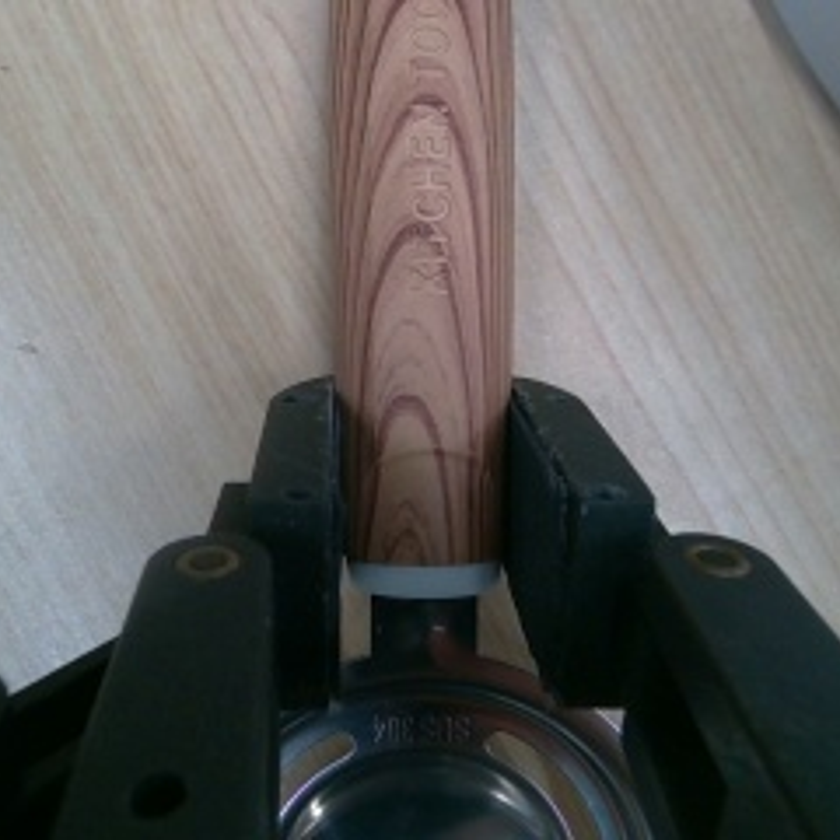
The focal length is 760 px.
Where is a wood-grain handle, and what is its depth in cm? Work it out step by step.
Position in the image: (421, 103)
Opposite edges: (341, 299), (509, 299)
Span in pixels = 509 − 341 = 168 px
True span ≈ 1.9 cm
Depth = focal length × true span ÷ span in pixels = 760 × 1.9 ÷ 168 = 8.6 cm
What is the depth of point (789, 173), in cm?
10.9
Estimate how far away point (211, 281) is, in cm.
10.8
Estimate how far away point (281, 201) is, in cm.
10.8
